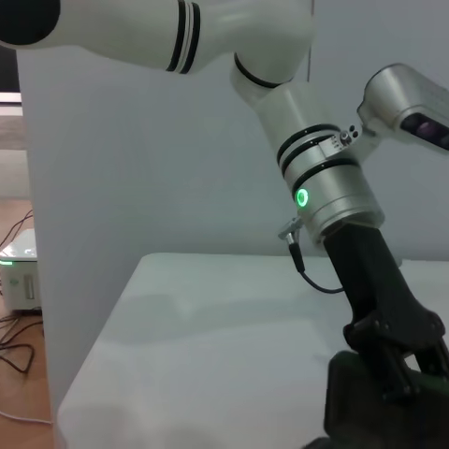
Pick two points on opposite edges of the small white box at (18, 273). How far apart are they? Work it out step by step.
True size: about 31.9 cm
Edges: (15, 238), (22, 311)
Apparent size = sqrt((22 - 15)^2 + (311 - 238)^2) = 73 px
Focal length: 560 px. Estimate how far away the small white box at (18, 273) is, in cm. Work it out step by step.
Depth = focal length * true size / apparent size = 560 * 31.9 / 73 = 244.7 cm
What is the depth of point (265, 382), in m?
0.512
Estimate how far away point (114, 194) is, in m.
0.818
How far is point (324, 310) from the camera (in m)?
0.659
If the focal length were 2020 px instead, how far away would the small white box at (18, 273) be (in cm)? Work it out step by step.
Depth = focal length * true size / apparent size = 2020 * 31.9 / 73 = 882.7 cm
